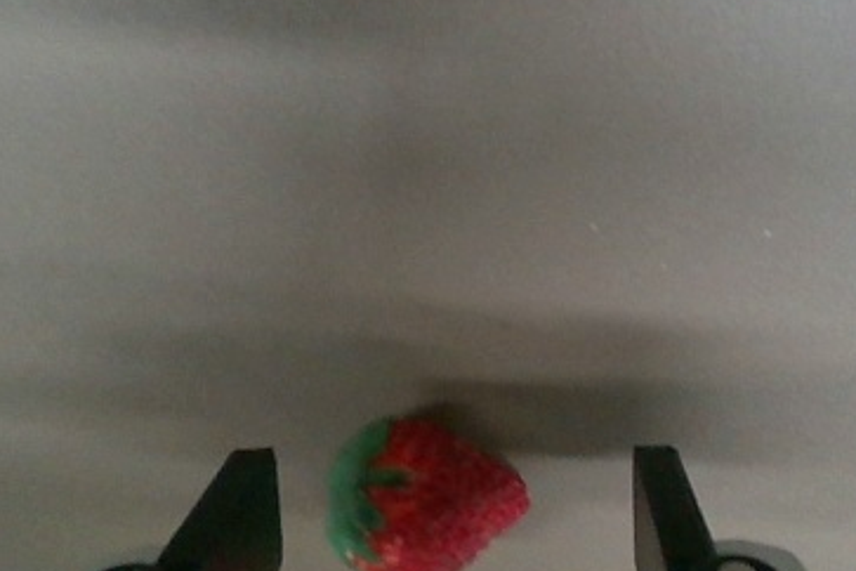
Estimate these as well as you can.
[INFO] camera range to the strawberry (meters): 0.170
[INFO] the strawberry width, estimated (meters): 0.031
